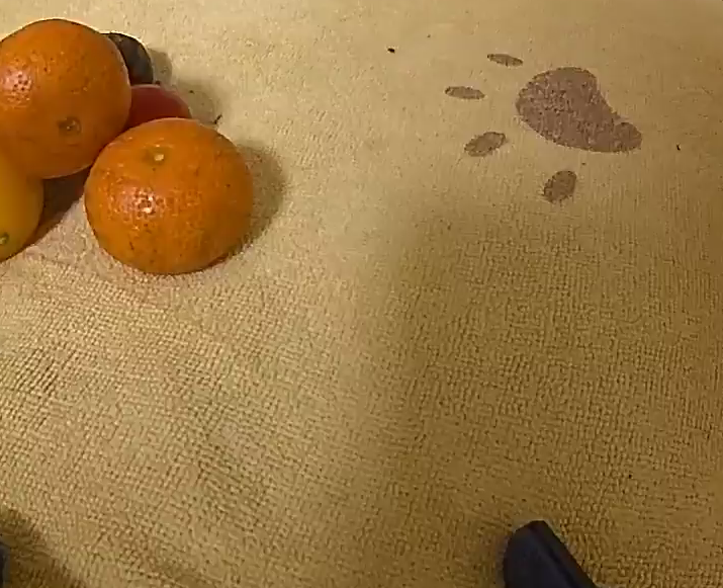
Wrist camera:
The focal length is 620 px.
In camera coordinates, the surface at (483, 76) has a depth of 0.19 meters.
The distance between the lens and the surface at (548, 401) is 0.12 meters.
The range from the camera to the surface at (694, 192) is 0.16 meters.
In camera coordinates, the surface at (331, 442) has a depth of 0.12 meters.
A straight line from the surface at (548, 401) to the surface at (108, 586) would be 0.09 meters long.
